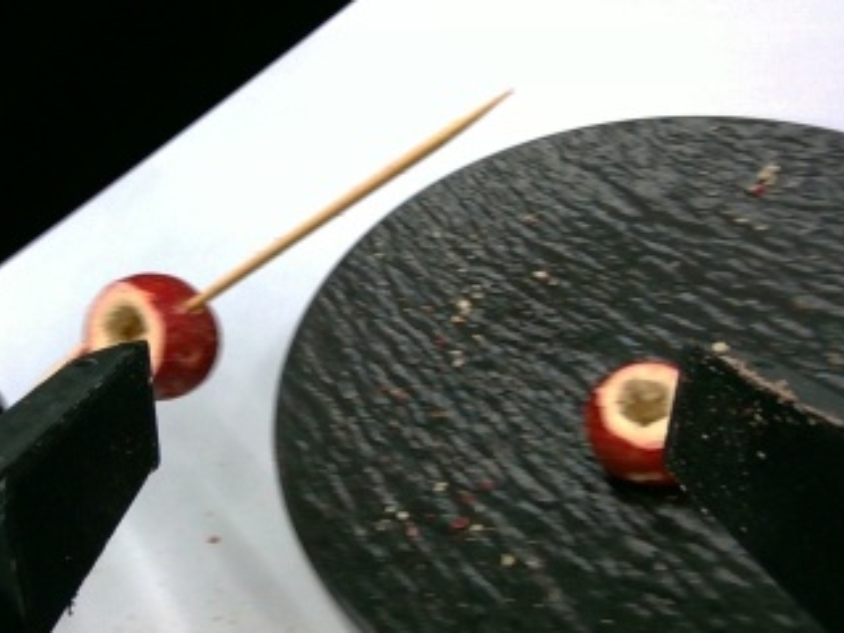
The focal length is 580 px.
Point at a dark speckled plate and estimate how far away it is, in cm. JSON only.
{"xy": [594, 251], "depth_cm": 20.3}
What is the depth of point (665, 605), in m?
0.12
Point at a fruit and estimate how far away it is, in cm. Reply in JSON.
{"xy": [629, 407], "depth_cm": 14.5}
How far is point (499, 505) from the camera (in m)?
0.16
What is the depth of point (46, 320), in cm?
35.9
